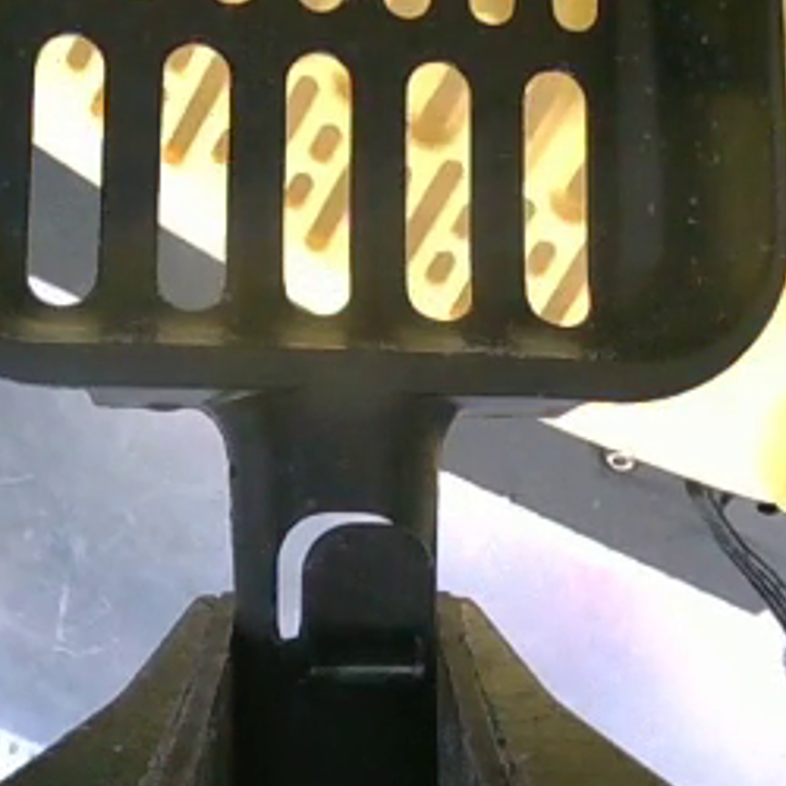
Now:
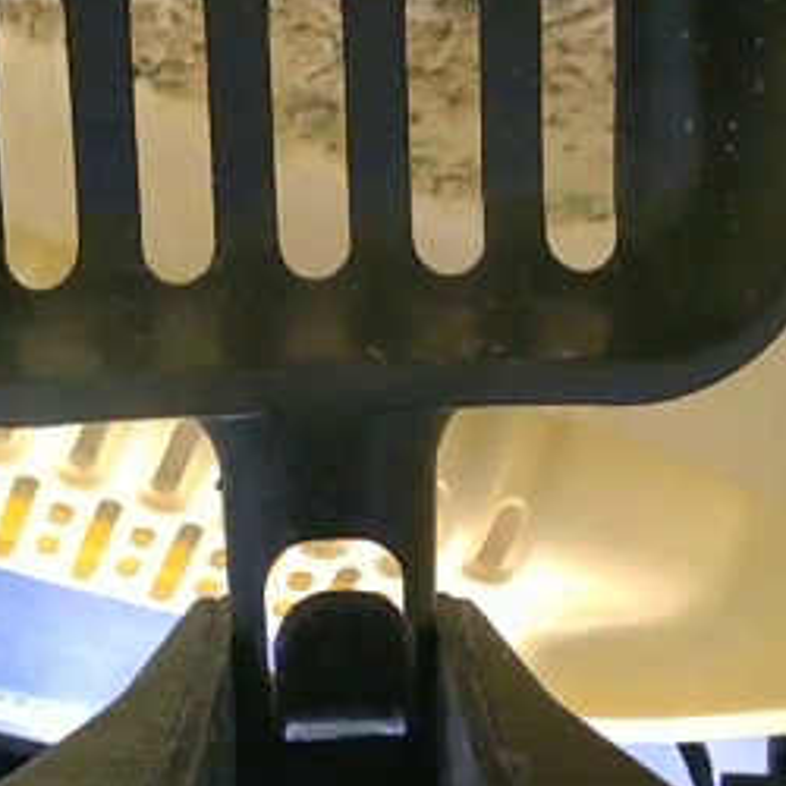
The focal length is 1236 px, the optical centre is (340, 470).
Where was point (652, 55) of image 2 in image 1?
moved
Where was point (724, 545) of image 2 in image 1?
out of view
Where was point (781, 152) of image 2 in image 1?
moved
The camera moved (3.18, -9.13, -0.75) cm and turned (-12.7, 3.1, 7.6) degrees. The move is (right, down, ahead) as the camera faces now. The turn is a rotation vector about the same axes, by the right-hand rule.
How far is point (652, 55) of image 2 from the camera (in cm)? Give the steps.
In image 1: it moved, so can't triangulate
Depth by eye ≈ 13.6 cm
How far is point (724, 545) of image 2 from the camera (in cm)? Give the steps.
In image 1: out of view, so can't triangulate
Depth by eye ≈ 18.1 cm
